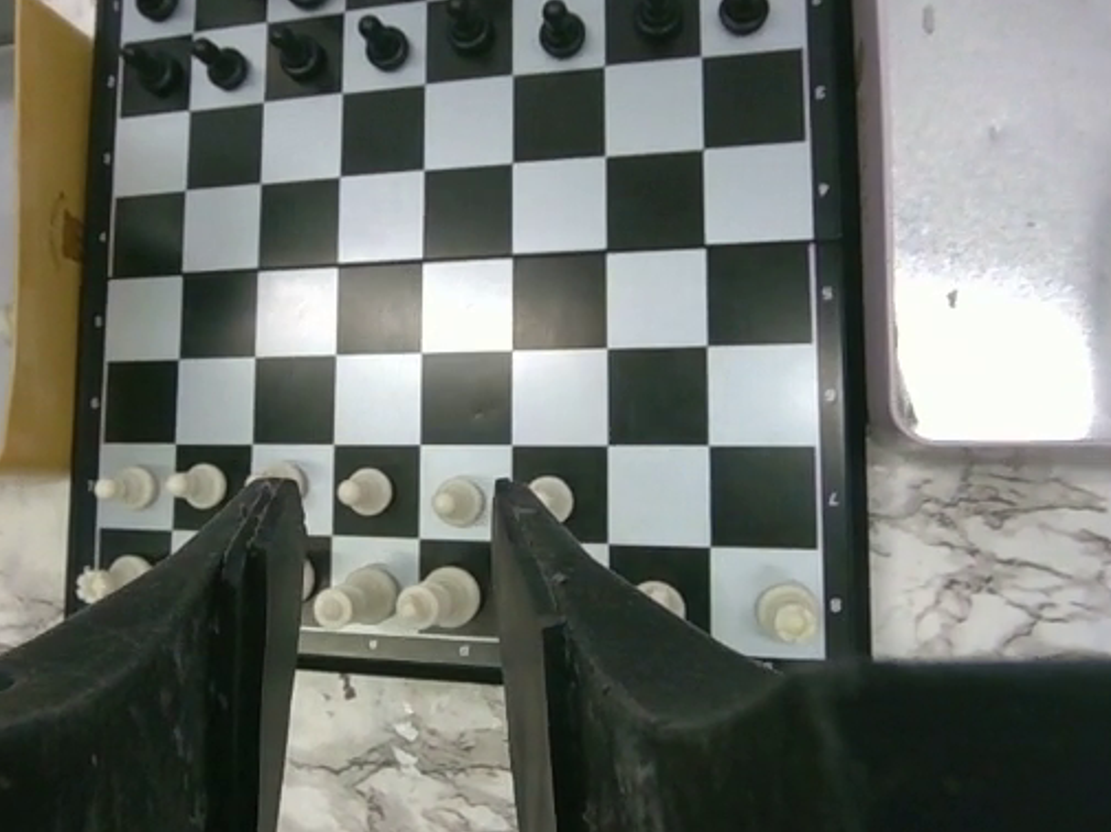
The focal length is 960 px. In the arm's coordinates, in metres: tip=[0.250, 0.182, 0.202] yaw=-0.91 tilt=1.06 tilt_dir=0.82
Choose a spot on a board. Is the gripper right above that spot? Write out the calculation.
Board: pixel (465, 265)
Spot straight below the gripper: (570, 519)
Gap right in the image ~ -0.030 m
Gap up in the image ~ 0.087 m
Image right, in the arm's axes = (cos(yaw), sin(yaw)) = (cos(-0.91), sin(-0.91)) = (0.614, -0.790)
Image up, in the arm's axes = (-sin(yaw), cos(yaw)) = (0.790, 0.614)
Move = gap right * image right + gap up * image up = -0.030 * (0.614, -0.790) + 0.087 * (0.790, 0.614) = (0.050, 0.077) m
New position = tip + move = (0.250, 0.182) + (0.050, 0.077) = (0.300, 0.259) m
Distance to move = sqrt(0.050**2 + 0.077**2) = 0.092 m
Lined up (within 0.02 m)? 0.092 >= 0.02, so no
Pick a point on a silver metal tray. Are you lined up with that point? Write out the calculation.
Silver metal tray: pixel (1079, 221)
Spot straight below the gripper: (570, 519)
Gap right in the image ~ 0.159 m
Gap up in the image ~ 0.088 m
Image right, in the arm's axes = (cos(yaw), sin(yaw)) = (cos(-0.91), sin(-0.91)) = (0.614, -0.790)
Image up, in the arm's axes = (-sin(yaw), cos(yaw)) = (0.790, 0.614)
Move = gap right * image right + gap up * image up = 0.159 * (0.614, -0.790) + 0.088 * (0.790, 0.614) = (0.167, -0.072) m
New position = tip + move = (0.250, 0.182) + (0.167, -0.072) = (0.417, 0.110) m
Distance to move = sqrt(0.167**2 + (-0.072)**2) = 0.182 m
Lined up (within 0.02 m)? 0.182 >= 0.02, so no
